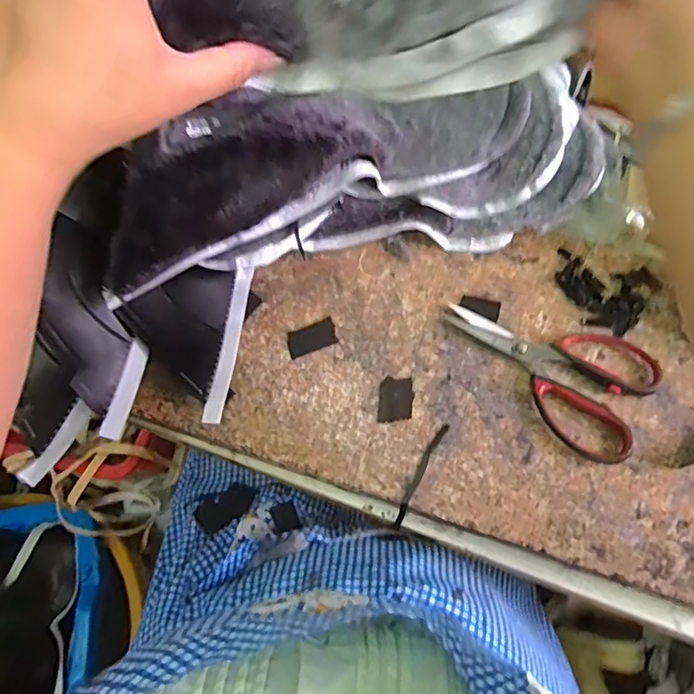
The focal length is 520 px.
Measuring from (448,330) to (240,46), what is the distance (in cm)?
30.5

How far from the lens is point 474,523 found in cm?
41.1

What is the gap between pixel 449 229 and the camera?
50.3 cm

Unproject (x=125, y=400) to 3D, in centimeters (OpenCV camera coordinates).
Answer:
(-18.7, 4.5, 45.9)

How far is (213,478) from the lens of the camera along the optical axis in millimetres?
566

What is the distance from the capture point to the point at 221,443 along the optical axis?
1.480 feet

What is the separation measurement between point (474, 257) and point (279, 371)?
0.22 meters

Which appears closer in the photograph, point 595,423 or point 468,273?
point 595,423

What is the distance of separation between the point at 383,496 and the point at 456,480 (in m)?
0.06

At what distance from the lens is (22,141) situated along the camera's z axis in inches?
8.03

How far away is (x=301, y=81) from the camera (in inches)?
10.44

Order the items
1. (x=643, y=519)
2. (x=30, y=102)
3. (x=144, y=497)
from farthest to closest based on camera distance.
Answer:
(x=144, y=497) > (x=643, y=519) > (x=30, y=102)

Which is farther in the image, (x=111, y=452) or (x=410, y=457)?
(x=111, y=452)

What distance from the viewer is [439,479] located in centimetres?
42.4

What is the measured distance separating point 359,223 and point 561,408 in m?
0.25

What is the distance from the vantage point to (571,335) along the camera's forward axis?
0.47 meters

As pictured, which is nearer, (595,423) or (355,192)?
(595,423)

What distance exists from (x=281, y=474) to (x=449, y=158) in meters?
0.33

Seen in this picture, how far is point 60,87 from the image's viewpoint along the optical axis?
20.0 cm

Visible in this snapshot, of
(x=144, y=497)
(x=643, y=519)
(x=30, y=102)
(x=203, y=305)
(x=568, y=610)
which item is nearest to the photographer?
(x=30, y=102)

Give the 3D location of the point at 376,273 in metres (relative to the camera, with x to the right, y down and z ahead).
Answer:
(0.031, -0.073, 0.505)

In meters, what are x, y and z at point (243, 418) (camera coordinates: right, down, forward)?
(-0.087, 0.061, 0.456)

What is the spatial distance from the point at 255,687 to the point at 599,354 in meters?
0.38
